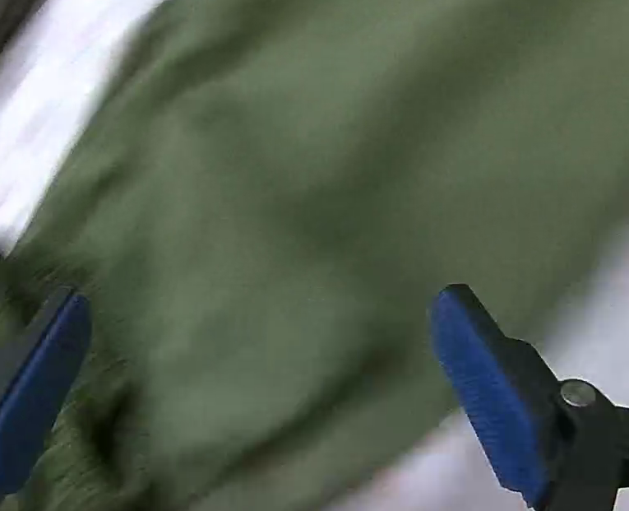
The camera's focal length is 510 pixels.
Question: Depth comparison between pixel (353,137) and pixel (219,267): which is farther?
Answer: Pixel (219,267)

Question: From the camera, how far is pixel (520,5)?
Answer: 14.5cm

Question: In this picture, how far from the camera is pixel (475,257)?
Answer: 16.0cm

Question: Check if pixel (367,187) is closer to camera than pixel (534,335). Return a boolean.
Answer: False

